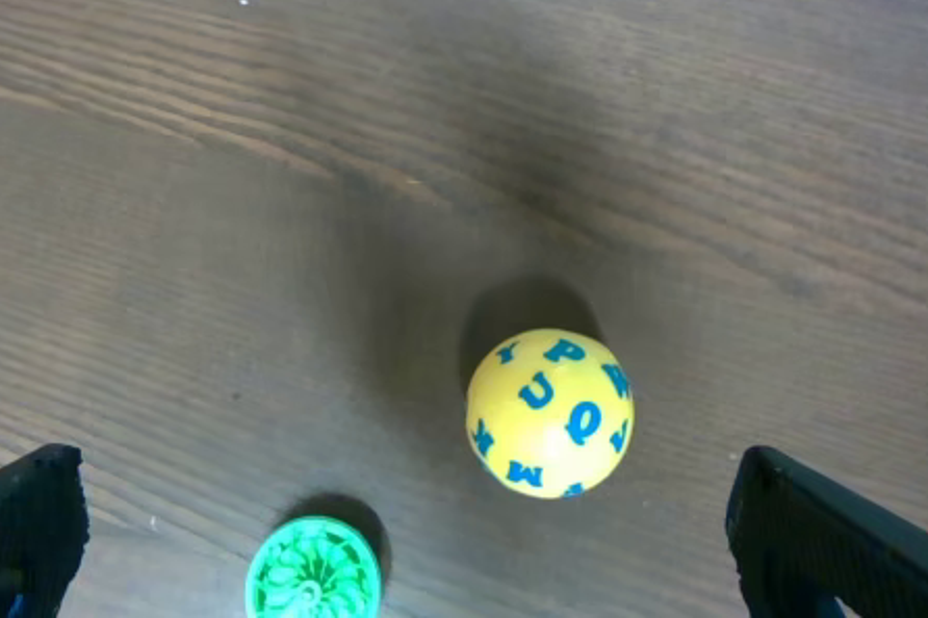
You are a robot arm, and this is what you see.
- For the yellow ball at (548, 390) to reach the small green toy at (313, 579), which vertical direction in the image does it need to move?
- Down
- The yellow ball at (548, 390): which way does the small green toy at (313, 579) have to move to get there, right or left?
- Right
